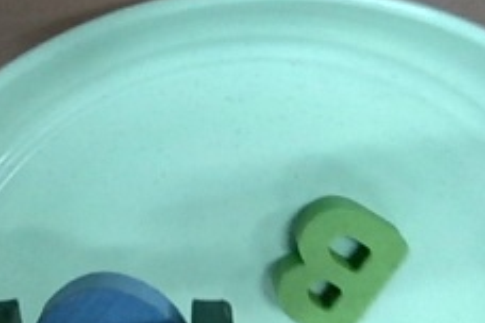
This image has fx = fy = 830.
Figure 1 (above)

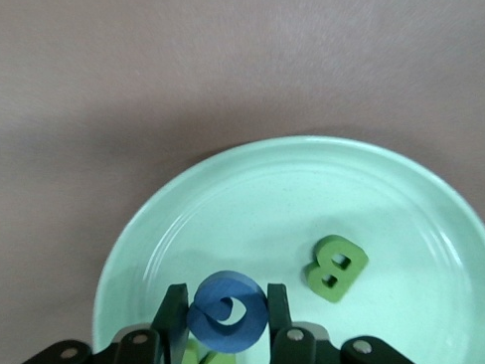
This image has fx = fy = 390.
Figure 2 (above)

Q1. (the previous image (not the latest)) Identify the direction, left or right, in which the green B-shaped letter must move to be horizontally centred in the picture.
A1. left

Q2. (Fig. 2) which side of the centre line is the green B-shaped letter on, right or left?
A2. right

